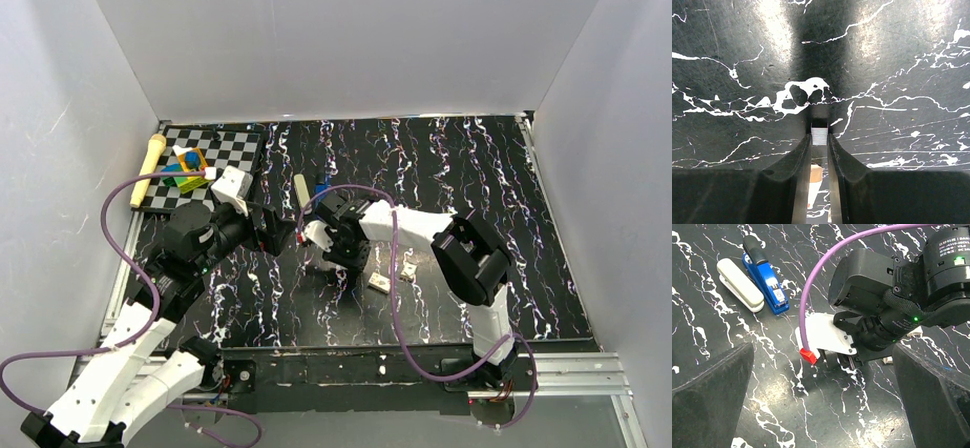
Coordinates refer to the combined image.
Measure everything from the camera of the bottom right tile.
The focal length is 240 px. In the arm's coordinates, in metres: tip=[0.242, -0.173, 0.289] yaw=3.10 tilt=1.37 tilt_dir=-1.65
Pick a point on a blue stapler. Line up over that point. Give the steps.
Blue stapler: at (766, 281)
Going straight down, the gripper lands at: (787, 409)
Gap right in the picture ≈ -0.059 m
Gap up in the picture ≈ 0.209 m
Picture right, in the arm's axes = (cos(yaw), sin(yaw)) = (cos(3.10), sin(3.10)) = (-0.999, 0.042)
Picture up, in the arm's axes = (-sin(yaw), cos(yaw)) = (-0.042, -0.999)
Move = gap right * picture right + gap up * picture up = -0.059 * (-0.999, 0.042) + 0.209 * (-0.042, -0.999) = (0.050, -0.211) m
Goal = tip + move = (0.242, -0.173) + (0.050, -0.211) = (0.292, -0.384) m
Distance to move = sqrt(0.050^2 + (-0.211)^2) = 0.217 m
Lined up already (within 0.02 m)? 0.217 >= 0.02, so no
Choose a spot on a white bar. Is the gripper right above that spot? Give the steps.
White bar: at (740, 284)
Going straight down, the gripper lands at: (787, 409)
Gap right in the picture ≈ -0.102 m
Gap up in the picture ≈ 0.195 m
Picture right, in the arm's axes = (cos(yaw), sin(yaw)) = (cos(3.10), sin(3.10)) = (-0.999, 0.042)
Picture up, in the arm's axes = (-sin(yaw), cos(yaw)) = (-0.042, -0.999)
Move = gap right * picture right + gap up * picture up = -0.102 * (-0.999, 0.042) + 0.195 * (-0.042, -0.999) = (0.094, -0.199) m
Goal = tip + move = (0.242, -0.173) + (0.094, -0.199) = (0.336, -0.372) m
Distance to move = sqrt(0.094^2 + (-0.199)^2) = 0.220 m
Lined up (within 0.02 m)? 0.220 >= 0.02, so no
